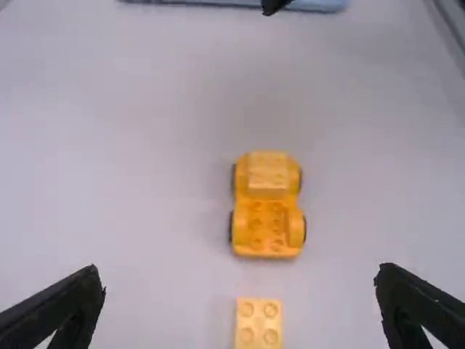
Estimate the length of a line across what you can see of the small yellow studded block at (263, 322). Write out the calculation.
True size: about 3.2 cm
Endpoints: (235, 322), (282, 322)
Apparent size = 282 - 235 = 47 px
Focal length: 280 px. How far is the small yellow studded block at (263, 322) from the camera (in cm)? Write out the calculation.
Distance from the camera = focal length * true size / apparent size = 280 * 3.2 / 47 = 19.1 cm
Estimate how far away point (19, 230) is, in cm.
24.7
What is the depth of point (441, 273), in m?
0.23
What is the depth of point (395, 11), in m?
0.44
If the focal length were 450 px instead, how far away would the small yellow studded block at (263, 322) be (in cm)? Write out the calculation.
Distance from the camera = focal length * true size / apparent size = 450 * 3.2 / 47 = 30.6 cm
